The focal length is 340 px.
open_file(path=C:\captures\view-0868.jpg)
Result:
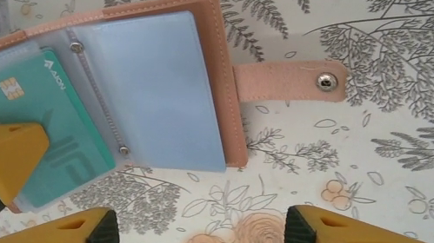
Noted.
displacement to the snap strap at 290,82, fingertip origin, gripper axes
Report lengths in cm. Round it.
right 5 / up 0 / forward 9

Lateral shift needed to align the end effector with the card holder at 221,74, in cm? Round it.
right 1

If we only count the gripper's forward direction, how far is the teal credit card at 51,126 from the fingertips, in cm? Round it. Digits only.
9

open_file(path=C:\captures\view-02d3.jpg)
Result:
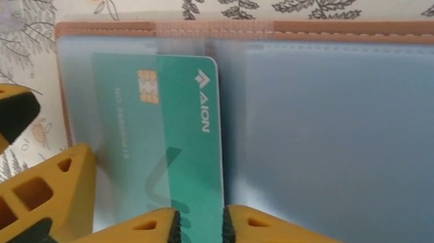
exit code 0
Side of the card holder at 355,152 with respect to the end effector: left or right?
right

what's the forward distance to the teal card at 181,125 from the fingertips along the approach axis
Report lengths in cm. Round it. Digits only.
2

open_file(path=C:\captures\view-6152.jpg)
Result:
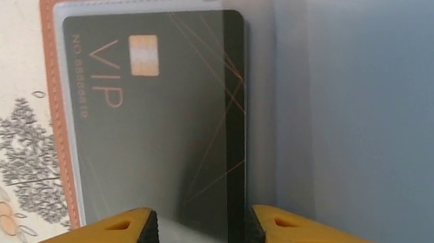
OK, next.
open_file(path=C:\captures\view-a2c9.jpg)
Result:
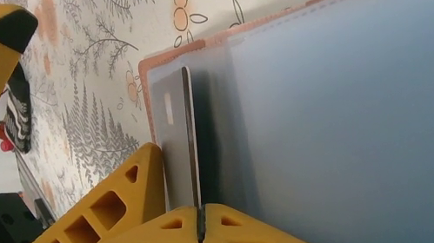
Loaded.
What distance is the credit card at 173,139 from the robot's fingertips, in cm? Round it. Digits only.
5

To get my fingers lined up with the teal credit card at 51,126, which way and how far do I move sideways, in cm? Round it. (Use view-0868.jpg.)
left 8

